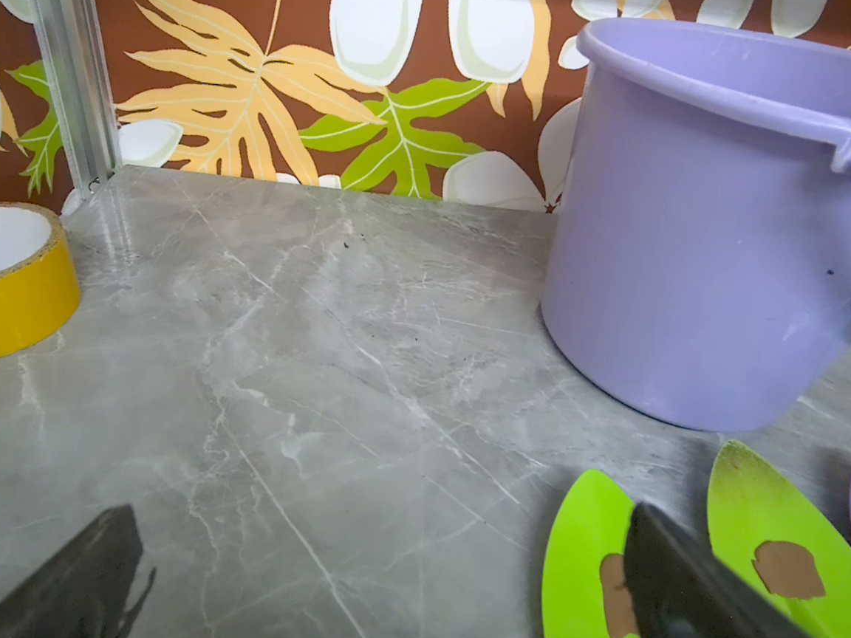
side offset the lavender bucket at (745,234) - 160 mm to the right
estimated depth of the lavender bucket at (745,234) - 214 mm
